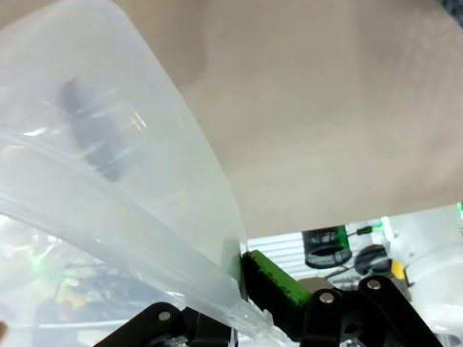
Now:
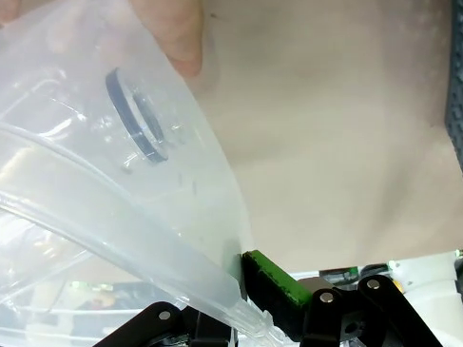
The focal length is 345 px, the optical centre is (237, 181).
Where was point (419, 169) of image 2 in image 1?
[403, 54]
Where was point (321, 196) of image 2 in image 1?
[282, 97]
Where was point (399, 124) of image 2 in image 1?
out of view
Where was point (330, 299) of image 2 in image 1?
on the gripper
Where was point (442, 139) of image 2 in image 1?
[423, 5]
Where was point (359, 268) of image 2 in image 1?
[349, 229]
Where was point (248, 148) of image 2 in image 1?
[177, 19]
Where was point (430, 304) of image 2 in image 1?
[438, 276]
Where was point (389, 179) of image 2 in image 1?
[366, 69]
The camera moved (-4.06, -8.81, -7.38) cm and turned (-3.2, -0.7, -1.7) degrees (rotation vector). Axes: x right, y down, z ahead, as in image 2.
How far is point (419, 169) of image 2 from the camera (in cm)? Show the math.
Match in image 1: (403, 54)
Lens distortion: too large to triangulate
Depth ≈ 28.2 cm
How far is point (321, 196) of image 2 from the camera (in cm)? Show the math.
Match in image 1: (282, 97)
Lens distortion: small
Corrected for the turn = (282, 97) rotated by (3.2, 0.7, 1.7) degrees = (290, 78)
Shift in y = 78 - 196 = -118 px
Pixels from centre = 78 - 181 = -103 px
Depth = (focal length * move down - pixels from centre * move ahead) / shift = (345 * (-8.81) - (-103) * (-7.38)) / (-118) = (-3039.45 - 760.14) / (-118) = -3799.59 / (-118) = 32.2 cm
